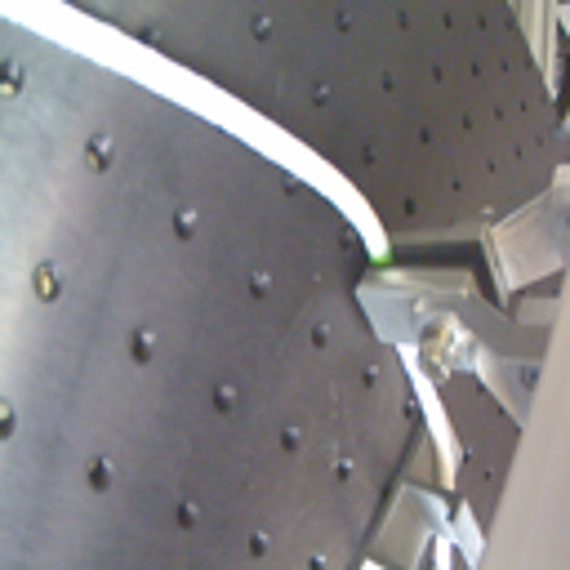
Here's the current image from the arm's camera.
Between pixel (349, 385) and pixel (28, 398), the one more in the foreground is pixel (28, 398).
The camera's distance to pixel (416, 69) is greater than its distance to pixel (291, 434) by 4.0 cm.
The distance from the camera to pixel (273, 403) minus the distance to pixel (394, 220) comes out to -3.4 cm.
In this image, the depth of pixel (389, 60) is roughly 16.6 cm.
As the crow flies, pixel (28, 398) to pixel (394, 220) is 12.7 cm.
